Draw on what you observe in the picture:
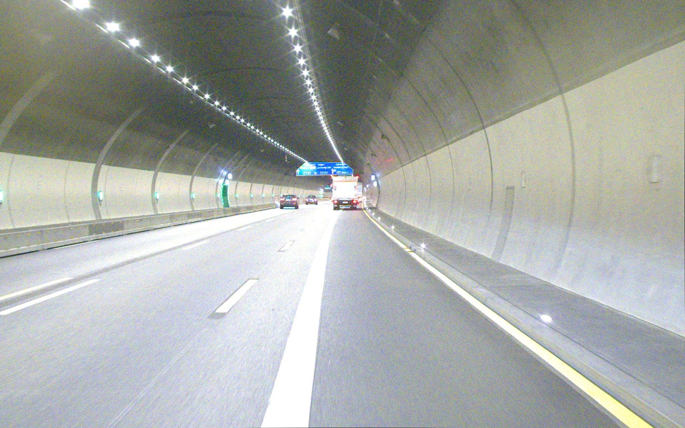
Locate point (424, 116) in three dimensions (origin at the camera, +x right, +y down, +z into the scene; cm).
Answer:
(313, -343, 4519)

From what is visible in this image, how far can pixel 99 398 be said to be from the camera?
8.93 metres

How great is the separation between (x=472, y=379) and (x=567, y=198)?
10.6 m

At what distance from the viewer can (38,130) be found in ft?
160

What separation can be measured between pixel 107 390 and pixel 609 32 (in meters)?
8.83

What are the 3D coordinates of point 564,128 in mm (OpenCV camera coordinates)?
(3736, -1349, 20346)

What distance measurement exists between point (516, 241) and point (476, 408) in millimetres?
16922

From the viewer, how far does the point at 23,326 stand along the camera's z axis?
13.6 metres

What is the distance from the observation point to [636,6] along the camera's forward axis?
14.0 m

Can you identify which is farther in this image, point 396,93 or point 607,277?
point 396,93

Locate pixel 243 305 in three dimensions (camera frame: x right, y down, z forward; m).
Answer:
(-1.31, 1.29, 16.60)

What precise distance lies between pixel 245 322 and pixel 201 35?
37.6m

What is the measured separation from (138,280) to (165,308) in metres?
5.28

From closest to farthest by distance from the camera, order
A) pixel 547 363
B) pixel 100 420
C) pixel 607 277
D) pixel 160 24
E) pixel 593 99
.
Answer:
pixel 100 420 < pixel 547 363 < pixel 607 277 < pixel 593 99 < pixel 160 24

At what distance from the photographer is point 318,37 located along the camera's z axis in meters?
46.5

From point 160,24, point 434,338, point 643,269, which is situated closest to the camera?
point 434,338

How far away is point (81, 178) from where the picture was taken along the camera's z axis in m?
59.9

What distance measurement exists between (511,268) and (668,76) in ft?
33.7

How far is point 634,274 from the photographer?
15.0 metres

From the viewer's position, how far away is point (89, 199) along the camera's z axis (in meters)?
61.4

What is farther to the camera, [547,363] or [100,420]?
[547,363]

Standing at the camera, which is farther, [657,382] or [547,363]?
[547,363]

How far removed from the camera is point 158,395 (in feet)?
29.8
